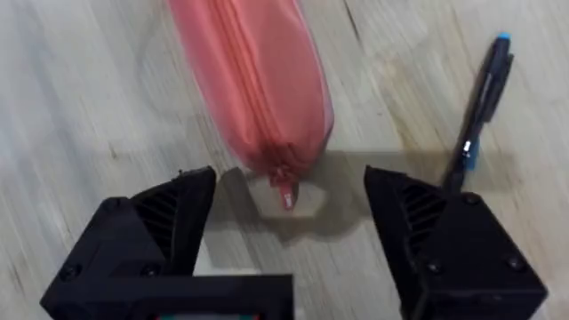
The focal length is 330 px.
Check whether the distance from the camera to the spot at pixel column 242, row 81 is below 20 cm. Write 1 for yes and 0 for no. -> 1
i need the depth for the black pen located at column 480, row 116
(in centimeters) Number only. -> 21.9
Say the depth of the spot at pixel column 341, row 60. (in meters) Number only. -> 0.235
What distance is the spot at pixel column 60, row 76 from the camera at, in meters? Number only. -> 0.264
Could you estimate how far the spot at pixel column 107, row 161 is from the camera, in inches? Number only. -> 10.3
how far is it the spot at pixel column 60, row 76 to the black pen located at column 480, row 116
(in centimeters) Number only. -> 31.9
